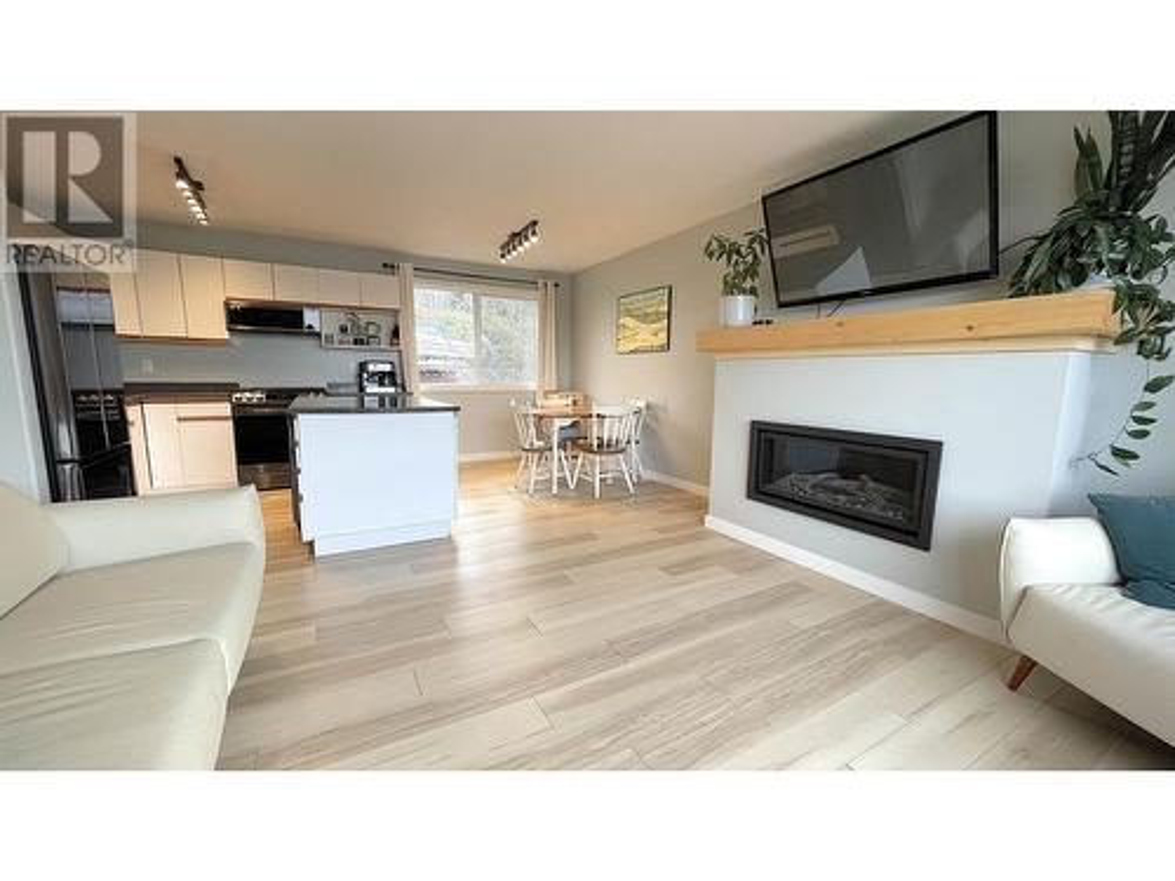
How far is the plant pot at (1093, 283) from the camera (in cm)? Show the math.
Endpoints: (1075, 287), (1113, 284)
Actual size ≈ 14.9 cm
Size in the image = √((1113 − 1075)² + (287 − 284)²) = 38 px
Focal length ≈ 450 px
Distance from the camera = focal length × actual size ÷ size in the image = 450 × 14.9 ÷ 38 = 176.4 cm
